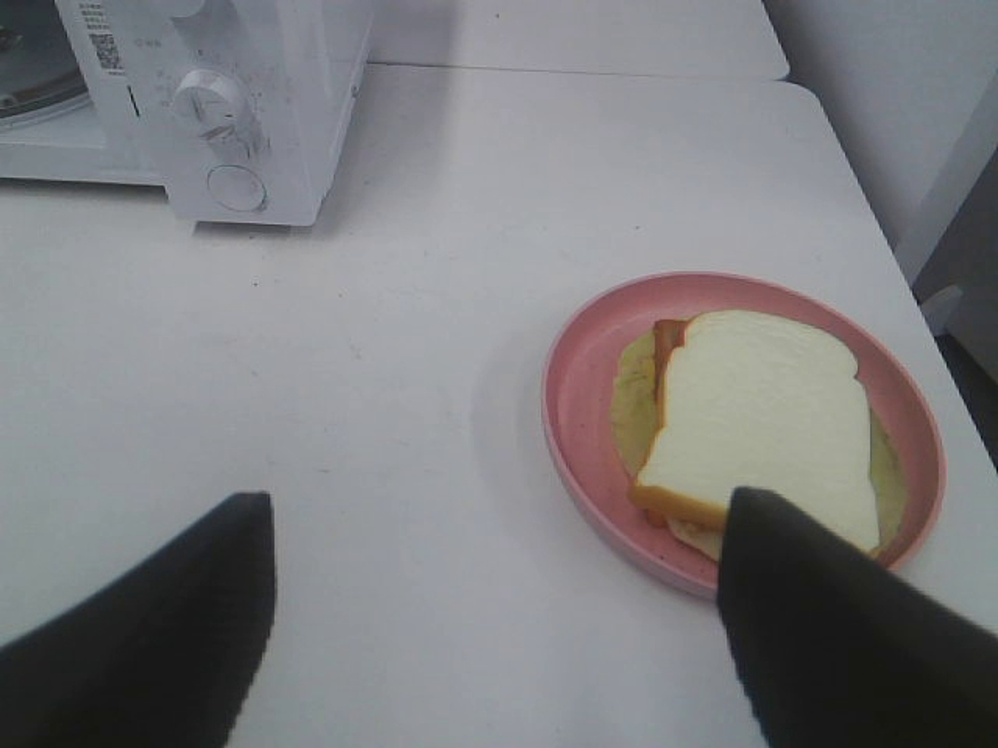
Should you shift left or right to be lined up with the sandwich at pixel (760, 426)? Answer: right
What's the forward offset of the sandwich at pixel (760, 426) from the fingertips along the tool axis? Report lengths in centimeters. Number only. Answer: 24.0
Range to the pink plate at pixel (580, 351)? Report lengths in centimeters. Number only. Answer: 45.5
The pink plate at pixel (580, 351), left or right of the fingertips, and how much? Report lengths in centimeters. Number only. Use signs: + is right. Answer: 5.5
